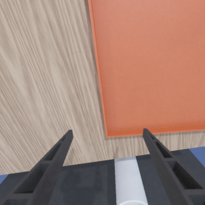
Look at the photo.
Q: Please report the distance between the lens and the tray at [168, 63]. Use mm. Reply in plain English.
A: Along the camera's viewing axis, the tray at [168, 63] is 181 mm out.
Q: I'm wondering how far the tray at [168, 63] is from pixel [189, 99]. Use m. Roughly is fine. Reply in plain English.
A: The estimated distance from the tray at [168, 63] to pixel [189, 99] is 0.08 m.
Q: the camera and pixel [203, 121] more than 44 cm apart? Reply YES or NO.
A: NO
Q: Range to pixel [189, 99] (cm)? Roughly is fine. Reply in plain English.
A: Relative to the camera, pixel [189, 99] sits at a depth of 20 cm.
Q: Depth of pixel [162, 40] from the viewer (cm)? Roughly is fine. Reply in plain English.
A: In this image, the depth of pixel [162, 40] is roughly 17 cm.
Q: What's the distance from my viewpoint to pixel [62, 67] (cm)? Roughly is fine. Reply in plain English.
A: Pixel [62, 67] is at a depth of 20 cm.
